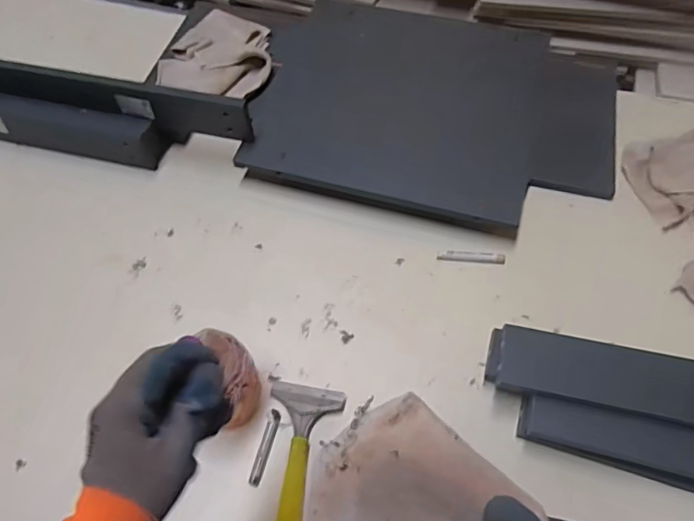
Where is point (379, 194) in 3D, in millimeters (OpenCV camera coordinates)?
(52, -109, 873)

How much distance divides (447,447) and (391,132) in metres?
0.652

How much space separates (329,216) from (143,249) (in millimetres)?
302

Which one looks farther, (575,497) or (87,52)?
(87,52)

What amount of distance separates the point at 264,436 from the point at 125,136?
1.918 feet

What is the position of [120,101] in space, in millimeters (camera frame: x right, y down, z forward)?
(-375, -262, 847)

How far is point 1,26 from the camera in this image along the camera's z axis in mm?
1103

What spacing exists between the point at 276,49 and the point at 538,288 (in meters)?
0.667

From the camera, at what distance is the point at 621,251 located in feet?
2.730

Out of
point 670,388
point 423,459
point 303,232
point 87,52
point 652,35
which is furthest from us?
point 652,35

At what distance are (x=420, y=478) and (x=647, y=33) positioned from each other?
1.674 m

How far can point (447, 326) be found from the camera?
0.761 meters

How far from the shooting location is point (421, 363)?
0.727 m

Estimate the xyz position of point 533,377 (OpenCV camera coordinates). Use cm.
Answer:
(23.0, 14.6, 65.5)

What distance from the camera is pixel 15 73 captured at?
3.010ft

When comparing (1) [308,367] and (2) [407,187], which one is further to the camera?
(2) [407,187]

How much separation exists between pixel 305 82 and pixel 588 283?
570mm

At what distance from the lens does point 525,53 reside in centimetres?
97.0

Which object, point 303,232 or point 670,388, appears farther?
point 303,232

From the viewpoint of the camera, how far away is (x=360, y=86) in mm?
917

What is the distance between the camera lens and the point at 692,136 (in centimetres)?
88.8

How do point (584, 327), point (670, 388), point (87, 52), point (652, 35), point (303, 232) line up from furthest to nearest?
point (652, 35)
point (87, 52)
point (303, 232)
point (584, 327)
point (670, 388)

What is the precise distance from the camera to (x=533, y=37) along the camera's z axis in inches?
38.88
